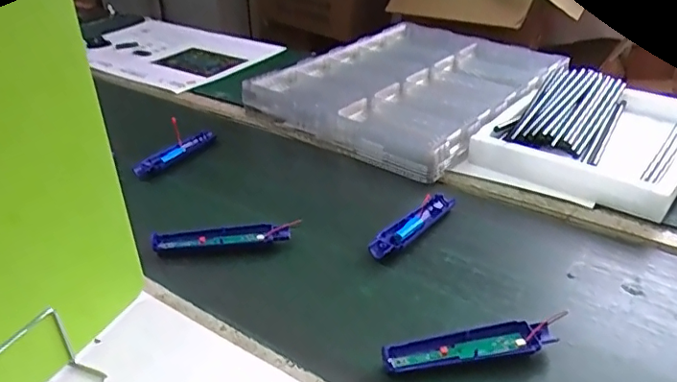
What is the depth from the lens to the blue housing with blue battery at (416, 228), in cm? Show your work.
Edges: (371, 256), (446, 197)
True size across the line of sight ~ 12.5 cm
Size in pixels = sqrt((446 - 371)**2 + (256 - 197)**2) = 95 px
Focal length ~ 540 px
Depth = focal length * true size / size in pixels = 540 * 12.5 / 95 = 71.1 cm
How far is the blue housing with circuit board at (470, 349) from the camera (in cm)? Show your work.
Edges: (382, 357), (550, 334)
True size across the line of sight ~ 16.8 cm
Size in pixels = sqrt((550 - 382)**2 + (357 - 334)**2) = 170 px
Depth = focal length * true size / size in pixels = 540 * 16.8 / 170 = 53.4 cm
